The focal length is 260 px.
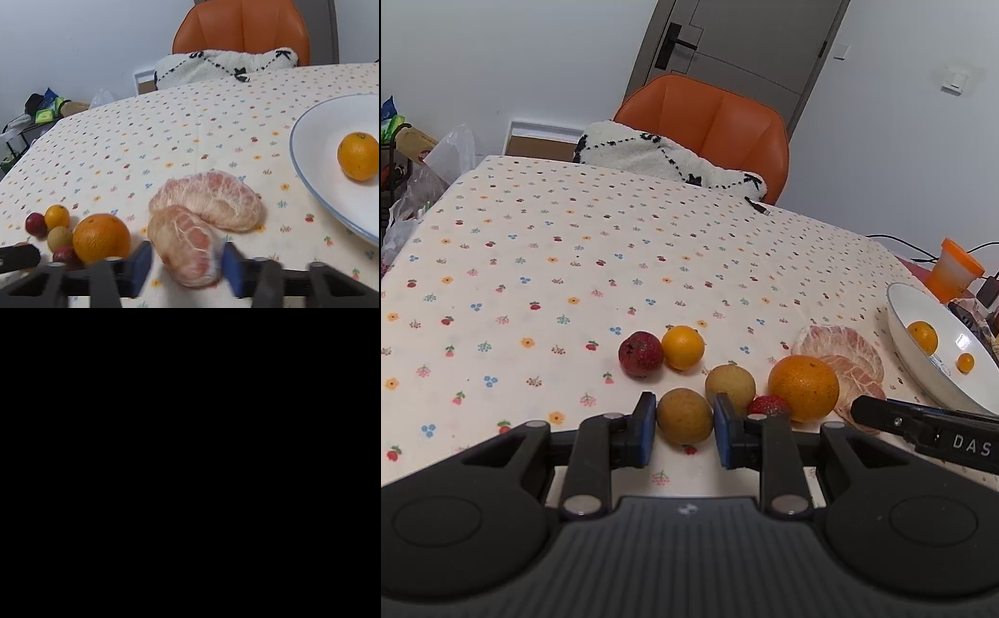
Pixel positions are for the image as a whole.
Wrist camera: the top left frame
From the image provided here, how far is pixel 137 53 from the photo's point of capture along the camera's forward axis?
1.624 meters

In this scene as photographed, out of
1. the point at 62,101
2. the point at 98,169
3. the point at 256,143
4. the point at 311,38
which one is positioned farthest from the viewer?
the point at 62,101

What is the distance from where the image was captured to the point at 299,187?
0.201m

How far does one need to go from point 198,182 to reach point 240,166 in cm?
5.4

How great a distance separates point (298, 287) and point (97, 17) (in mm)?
1809

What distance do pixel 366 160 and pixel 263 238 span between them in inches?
3.81

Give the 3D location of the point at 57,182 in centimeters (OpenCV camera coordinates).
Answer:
(-16.5, 3.3, 30.2)

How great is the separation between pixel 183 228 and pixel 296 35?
0.766m

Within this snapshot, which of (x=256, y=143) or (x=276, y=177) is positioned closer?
(x=276, y=177)

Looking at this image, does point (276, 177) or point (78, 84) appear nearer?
point (276, 177)

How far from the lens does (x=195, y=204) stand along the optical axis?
19.7 cm

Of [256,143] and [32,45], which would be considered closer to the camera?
[256,143]

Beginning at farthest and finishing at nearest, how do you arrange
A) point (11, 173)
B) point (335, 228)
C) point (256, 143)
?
1. point (11, 173)
2. point (256, 143)
3. point (335, 228)

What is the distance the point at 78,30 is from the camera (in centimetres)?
153.7

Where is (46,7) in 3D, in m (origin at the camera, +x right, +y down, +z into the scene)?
(-0.965, -1.042, 1.429)

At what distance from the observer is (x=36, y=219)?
0.216 metres

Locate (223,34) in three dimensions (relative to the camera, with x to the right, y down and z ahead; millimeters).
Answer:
(118, -425, 870)

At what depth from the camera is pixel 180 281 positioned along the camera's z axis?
0.143 metres

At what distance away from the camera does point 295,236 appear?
163 millimetres

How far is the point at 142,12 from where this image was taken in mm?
1479

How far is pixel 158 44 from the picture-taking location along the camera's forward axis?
159.2 cm

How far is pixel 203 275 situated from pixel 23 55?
209.3cm

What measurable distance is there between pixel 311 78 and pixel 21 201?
1.551 feet
